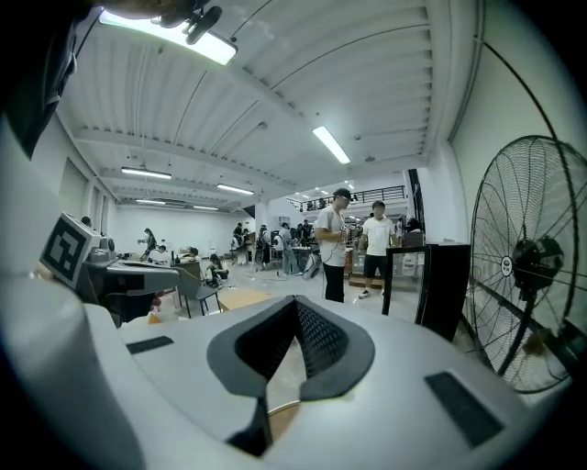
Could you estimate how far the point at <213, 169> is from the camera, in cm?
320.3 centimeters
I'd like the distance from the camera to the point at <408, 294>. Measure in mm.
920 millimeters
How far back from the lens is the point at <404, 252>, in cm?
92.9 centimeters
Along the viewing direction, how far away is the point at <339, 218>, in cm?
158.8 centimeters
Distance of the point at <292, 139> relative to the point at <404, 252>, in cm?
251.6 centimeters
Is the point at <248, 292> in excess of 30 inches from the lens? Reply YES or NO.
YES
